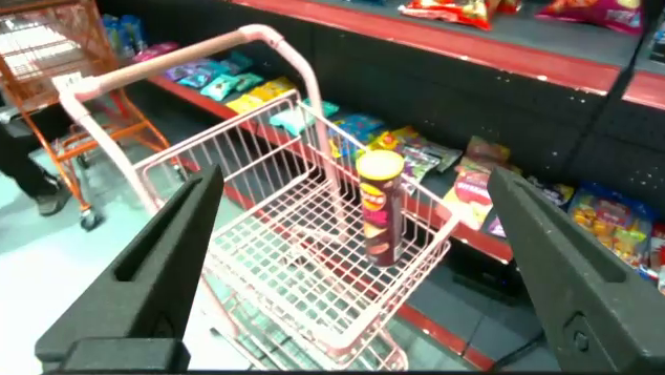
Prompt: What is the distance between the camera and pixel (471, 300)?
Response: Depth: 41.8 inches.

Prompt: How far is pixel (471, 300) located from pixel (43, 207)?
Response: It's about 69.7 inches.

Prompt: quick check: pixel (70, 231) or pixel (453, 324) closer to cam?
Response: Closer: pixel (453, 324)

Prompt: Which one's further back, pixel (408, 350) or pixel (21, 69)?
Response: Farther: pixel (21, 69)

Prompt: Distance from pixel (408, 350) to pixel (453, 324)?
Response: About 6.6 inches apart.

